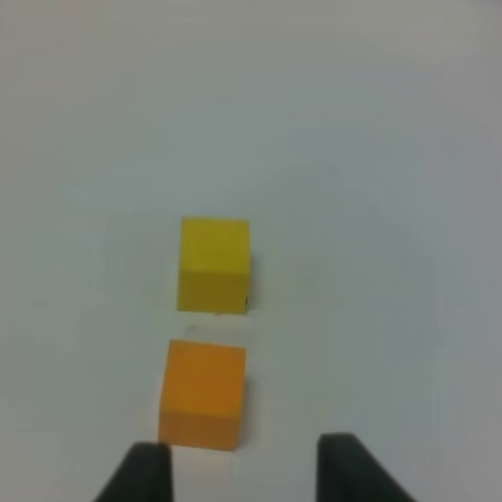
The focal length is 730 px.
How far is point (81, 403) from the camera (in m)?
0.400
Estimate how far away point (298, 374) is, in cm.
42.1
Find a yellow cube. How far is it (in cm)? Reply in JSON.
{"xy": [215, 262], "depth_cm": 41.5}
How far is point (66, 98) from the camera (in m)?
0.559
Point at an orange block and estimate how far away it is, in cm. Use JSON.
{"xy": [202, 403], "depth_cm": 36.0}
